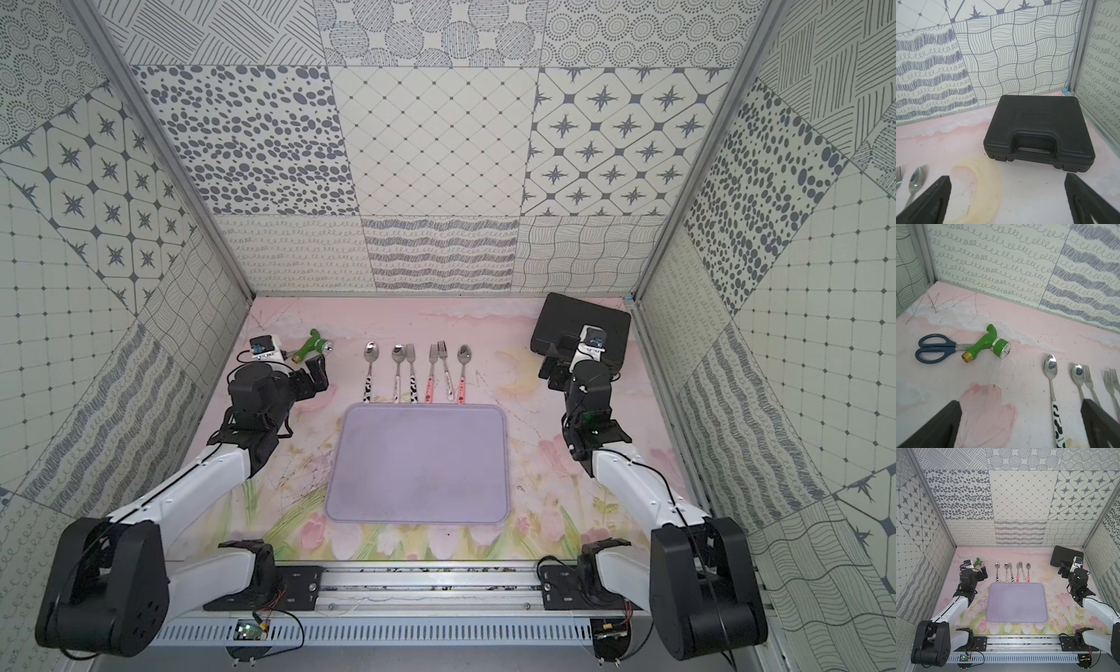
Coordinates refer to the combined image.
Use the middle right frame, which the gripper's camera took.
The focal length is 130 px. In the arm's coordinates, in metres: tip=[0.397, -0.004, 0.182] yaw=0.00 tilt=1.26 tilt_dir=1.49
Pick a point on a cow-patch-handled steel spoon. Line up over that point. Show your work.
Cow-patch-handled steel spoon: at (1053, 387)
Where the gripper would land: (997, 442)
Error right in the image ~ 0.115 m
Error up in the image ~ 0.096 m
Image right, in the arm's axes = (cos(yaw), sin(yaw)) = (cos(0.00), sin(0.00)) = (1.000, 0.000)
Image up, in the arm's axes = (-sin(yaw), cos(yaw)) = (0.000, 1.000)
Move = error right * image right + error up * image up = 0.115 * (1.000, 0.000) + 0.096 * (0.000, 1.000) = (0.115, 0.096) m
New position = tip + move = (0.397, -0.004) + (0.115, 0.096) = (0.512, 0.092) m
Distance to move = sqrt(0.115**2 + 0.096**2) = 0.150 m
Lined up before moving (within 0.02 m)? 0.150 >= 0.02, so no
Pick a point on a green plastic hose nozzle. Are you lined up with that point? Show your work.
Green plastic hose nozzle: at (988, 346)
Where the gripper would land: (997, 442)
Error right in the image ~ -0.045 m
Error up in the image ~ 0.165 m
Image right, in the arm's axes = (cos(yaw), sin(yaw)) = (cos(0.00), sin(0.00)) = (1.000, 0.000)
Image up, in the arm's axes = (-sin(yaw), cos(yaw)) = (0.000, 1.000)
Move = error right * image right + error up * image up = -0.045 * (1.000, 0.000) + 0.165 * (0.000, 1.000) = (-0.045, 0.165) m
New position = tip + move = (0.397, -0.004) + (-0.045, 0.165) = (0.352, 0.161) m
Distance to move = sqrt((-0.045)**2 + 0.165**2) = 0.171 m
Lined up (within 0.02 m)? 0.171 >= 0.02, so no
